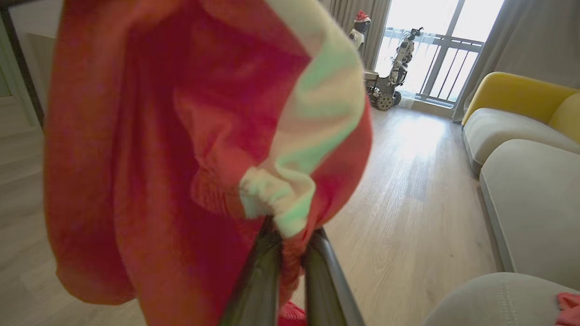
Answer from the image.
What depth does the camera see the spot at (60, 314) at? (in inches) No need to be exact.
20 in
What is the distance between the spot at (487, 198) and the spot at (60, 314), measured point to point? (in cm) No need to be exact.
168 cm
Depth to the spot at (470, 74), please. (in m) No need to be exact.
2.96 m
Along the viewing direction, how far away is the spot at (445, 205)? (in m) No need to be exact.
1.18 m
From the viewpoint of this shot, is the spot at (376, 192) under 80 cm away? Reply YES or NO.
NO
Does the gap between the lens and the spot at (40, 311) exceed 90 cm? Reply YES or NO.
NO
